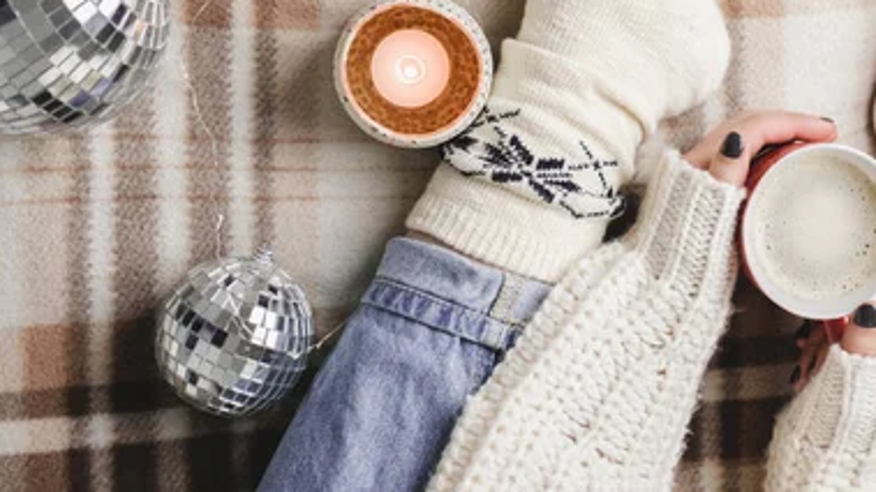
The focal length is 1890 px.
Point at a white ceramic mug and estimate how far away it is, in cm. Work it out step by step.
Pixel: (860, 289)
Edge pixels: (787, 146), (856, 308)
Span in the image = sqrt((856 - 787)^2 + (308 - 146)^2) = 176 px
Physical span ≈ 9.4 cm
Distance = focal length * physical span / span in the image = 1890 * 9.4 / 176 = 100.9 cm
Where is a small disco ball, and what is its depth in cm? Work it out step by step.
Pixel: (234, 336)
Edge pixels: (188, 403), (280, 269)
Span in the image = sqrt((280 - 188)^2 + (403 - 269)^2) = 163 px
Physical span ≈ 8.4 cm
Distance = focal length * physical span / span in the image = 1890 * 8.4 / 163 = 97.4 cm
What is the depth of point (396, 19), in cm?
100.6
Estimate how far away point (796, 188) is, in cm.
101.9
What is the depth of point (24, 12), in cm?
89.6
